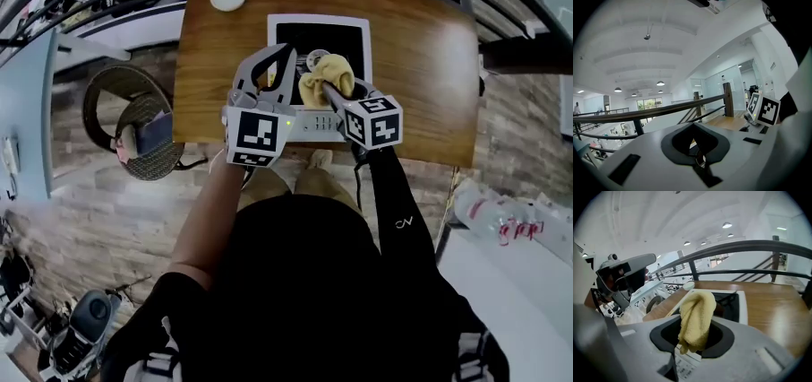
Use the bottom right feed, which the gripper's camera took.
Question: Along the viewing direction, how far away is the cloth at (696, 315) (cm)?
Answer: It's about 7.9 centimeters away.

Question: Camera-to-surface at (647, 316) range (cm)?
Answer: It's about 33.5 centimeters away.

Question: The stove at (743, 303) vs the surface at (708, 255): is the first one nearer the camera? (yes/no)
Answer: Yes

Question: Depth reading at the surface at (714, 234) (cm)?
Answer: 411.1 centimeters.

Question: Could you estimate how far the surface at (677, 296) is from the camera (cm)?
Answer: Looks like 45.8 centimeters.

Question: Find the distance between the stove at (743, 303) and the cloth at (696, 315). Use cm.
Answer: Estimated: 17.6 centimeters.

